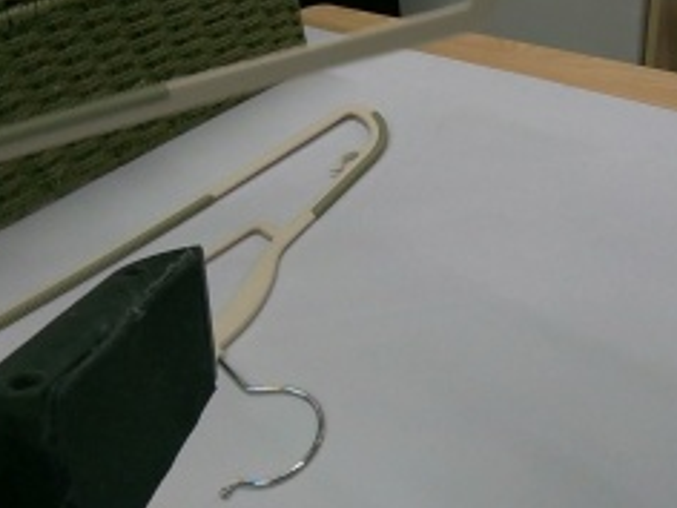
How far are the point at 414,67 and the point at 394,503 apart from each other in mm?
383

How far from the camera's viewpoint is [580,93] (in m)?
0.434

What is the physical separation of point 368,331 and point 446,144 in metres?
0.168

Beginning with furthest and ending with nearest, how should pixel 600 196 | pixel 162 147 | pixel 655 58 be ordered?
pixel 655 58
pixel 162 147
pixel 600 196

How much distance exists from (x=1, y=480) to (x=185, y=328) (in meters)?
0.027

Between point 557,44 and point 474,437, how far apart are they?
154.3 centimetres

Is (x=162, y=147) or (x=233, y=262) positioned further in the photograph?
(x=162, y=147)

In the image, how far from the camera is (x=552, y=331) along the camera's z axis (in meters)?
0.276

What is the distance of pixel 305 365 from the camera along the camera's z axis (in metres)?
0.295

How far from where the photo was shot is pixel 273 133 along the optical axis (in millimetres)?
477

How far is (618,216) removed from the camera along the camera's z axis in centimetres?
32.4

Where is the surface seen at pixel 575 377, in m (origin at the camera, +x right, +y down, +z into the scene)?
(0.100, 0.053, 0.255)

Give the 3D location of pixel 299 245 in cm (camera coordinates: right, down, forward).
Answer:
(-2.1, -0.5, 36.5)

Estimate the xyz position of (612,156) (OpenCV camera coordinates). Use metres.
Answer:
(0.170, -0.061, 0.367)

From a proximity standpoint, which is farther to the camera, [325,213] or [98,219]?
[98,219]

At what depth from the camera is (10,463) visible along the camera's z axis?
6.4 cm

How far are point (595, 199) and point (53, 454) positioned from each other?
0.329 metres

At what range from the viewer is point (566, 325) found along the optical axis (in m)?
0.276

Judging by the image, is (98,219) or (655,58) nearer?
(98,219)

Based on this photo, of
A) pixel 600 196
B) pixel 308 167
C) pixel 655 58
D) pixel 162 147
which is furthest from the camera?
pixel 655 58

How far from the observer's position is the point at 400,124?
44.8 centimetres

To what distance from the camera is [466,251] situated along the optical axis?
0.331 m

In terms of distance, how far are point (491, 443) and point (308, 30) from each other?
20.12 inches
